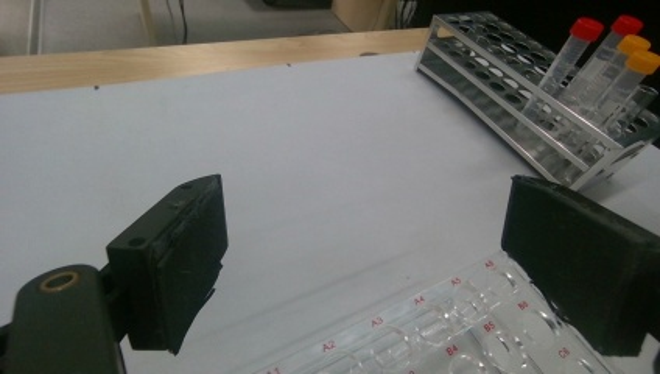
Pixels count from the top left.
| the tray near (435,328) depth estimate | 0.15 m |
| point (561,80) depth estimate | 0.32 m |
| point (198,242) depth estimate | 0.08 m |
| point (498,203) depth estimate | 0.31 m |
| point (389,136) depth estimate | 0.35 m |
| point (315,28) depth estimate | 2.05 m |
